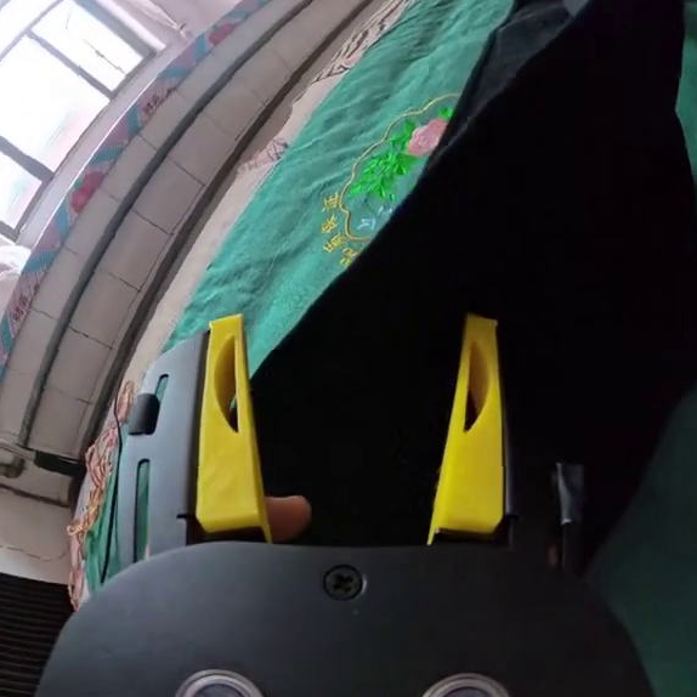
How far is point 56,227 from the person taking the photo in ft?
3.32

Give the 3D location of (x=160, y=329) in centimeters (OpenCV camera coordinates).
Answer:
(-48.4, -4.2, 80.5)

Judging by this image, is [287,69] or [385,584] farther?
[287,69]

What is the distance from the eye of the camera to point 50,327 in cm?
110.4

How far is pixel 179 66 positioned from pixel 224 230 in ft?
3.66

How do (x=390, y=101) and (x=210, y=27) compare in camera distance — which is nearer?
(x=390, y=101)

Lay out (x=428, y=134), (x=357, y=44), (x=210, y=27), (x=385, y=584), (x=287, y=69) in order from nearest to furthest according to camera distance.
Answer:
(x=385, y=584) → (x=428, y=134) → (x=357, y=44) → (x=210, y=27) → (x=287, y=69)

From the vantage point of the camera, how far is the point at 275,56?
1367 millimetres

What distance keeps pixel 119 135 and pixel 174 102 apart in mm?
293

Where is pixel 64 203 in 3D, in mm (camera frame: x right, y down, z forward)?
(-1142, -552, 1004)

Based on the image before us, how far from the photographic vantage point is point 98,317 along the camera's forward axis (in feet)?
4.09

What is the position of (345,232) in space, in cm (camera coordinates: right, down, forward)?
(-0.5, -16.9, 47.9)

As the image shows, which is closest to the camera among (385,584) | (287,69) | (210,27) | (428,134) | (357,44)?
(385,584)

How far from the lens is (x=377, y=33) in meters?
0.80

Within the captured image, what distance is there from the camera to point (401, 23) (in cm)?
67.6

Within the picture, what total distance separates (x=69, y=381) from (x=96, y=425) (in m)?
0.24

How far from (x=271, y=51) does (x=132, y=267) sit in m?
1.32

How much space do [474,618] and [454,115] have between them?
547 millimetres

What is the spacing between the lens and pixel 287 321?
0.47 metres

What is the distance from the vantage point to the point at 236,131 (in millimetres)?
1401

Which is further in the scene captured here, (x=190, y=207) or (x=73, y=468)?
(x=190, y=207)

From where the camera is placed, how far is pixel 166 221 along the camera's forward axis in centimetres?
133.5
